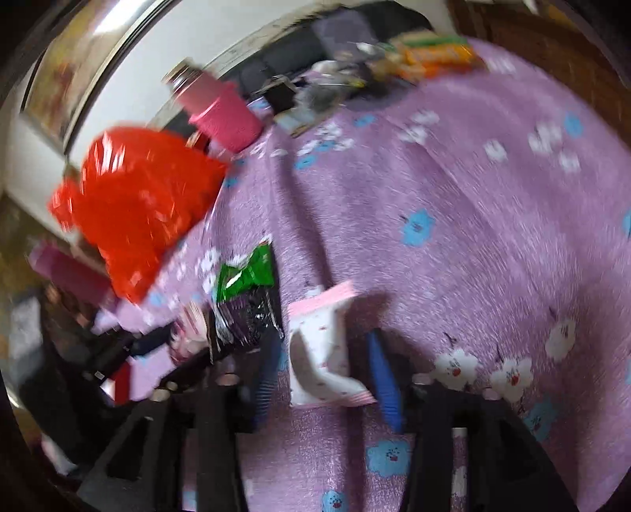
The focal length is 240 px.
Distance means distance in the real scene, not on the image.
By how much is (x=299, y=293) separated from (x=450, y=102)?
223 mm

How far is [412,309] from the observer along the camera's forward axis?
0.119 meters

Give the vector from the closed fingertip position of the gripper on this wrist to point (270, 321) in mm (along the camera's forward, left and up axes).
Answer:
(22, 34, 4)

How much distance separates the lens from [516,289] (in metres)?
0.094

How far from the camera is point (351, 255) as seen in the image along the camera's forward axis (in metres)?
0.150

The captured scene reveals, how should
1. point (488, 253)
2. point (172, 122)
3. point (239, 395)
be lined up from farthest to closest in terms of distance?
point (172, 122)
point (488, 253)
point (239, 395)

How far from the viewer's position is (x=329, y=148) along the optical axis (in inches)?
8.38

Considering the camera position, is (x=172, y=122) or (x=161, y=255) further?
(x=172, y=122)

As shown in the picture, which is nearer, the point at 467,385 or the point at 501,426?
the point at 501,426

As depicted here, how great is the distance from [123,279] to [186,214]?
0.140m

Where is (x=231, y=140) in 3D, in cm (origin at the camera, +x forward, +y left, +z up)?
(30.8, 13.6, 19.6)

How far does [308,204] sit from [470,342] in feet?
0.487

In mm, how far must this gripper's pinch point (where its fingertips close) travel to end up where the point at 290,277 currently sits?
47

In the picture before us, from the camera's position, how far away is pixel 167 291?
25.3 centimetres

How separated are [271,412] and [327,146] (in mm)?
230

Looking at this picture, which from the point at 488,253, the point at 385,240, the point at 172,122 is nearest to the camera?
the point at 488,253

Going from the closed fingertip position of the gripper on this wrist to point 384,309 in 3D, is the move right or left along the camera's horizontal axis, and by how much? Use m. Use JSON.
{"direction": "right", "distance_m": 0.032}

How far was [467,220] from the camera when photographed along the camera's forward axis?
12.1 cm

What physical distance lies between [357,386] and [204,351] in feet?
0.379

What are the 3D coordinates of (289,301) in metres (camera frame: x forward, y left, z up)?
(0.150, 0.020, -0.019)

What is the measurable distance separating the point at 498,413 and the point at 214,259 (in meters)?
0.232

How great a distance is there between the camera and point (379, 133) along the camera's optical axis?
0.191 meters

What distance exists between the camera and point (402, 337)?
0.116m

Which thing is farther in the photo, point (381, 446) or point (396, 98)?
point (396, 98)

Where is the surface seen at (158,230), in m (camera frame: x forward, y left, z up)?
(0.262, 0.213, 0.052)

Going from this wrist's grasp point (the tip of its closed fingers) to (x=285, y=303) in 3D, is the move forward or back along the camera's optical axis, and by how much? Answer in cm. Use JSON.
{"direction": "forward", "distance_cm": 2.3}

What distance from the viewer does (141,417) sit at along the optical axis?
0.053 m
